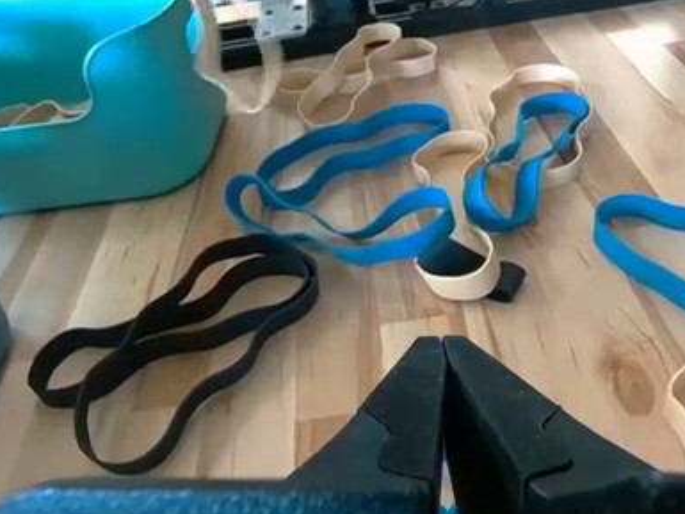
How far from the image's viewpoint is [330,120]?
1.497 feet

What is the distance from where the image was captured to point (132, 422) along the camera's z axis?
28.4 cm

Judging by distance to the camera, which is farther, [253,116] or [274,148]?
[253,116]

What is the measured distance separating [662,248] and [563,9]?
330 millimetres

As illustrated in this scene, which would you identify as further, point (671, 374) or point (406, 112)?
point (406, 112)

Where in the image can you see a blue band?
(342, 157)

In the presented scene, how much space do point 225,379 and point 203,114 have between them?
222 mm

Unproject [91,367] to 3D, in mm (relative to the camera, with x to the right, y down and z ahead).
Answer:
(-132, 58, 315)

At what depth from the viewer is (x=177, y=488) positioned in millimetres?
36

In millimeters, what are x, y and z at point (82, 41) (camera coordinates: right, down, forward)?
(-221, -184, 513)

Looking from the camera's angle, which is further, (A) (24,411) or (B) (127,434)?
(A) (24,411)

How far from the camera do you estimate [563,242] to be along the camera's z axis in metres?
0.317

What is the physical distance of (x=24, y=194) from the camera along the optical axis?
16.30 inches

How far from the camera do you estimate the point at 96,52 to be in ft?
1.090

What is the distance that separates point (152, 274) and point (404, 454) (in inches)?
12.80

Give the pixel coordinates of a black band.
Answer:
(168, 340)

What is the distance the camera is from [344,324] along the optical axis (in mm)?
304

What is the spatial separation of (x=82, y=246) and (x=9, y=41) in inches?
9.49

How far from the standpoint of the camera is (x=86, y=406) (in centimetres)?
28.0
